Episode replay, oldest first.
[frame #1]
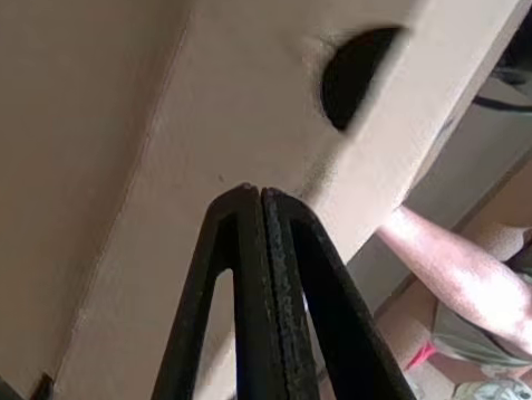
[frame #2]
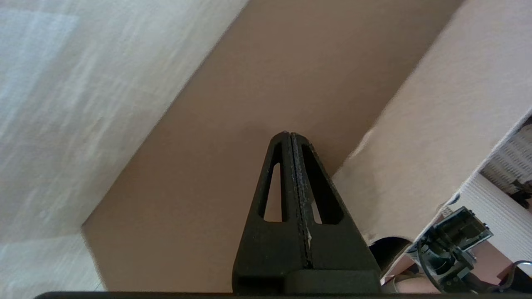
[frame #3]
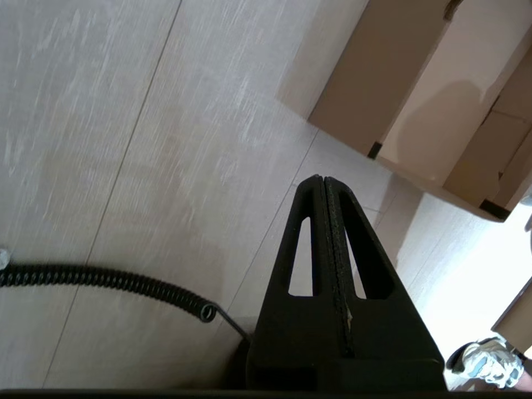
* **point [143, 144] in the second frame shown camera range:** 8 in.
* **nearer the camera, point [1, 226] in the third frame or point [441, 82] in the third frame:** Point [1, 226] in the third frame.
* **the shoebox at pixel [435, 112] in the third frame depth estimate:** 20 in.
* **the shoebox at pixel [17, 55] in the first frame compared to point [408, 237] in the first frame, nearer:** The shoebox at pixel [17, 55] in the first frame.
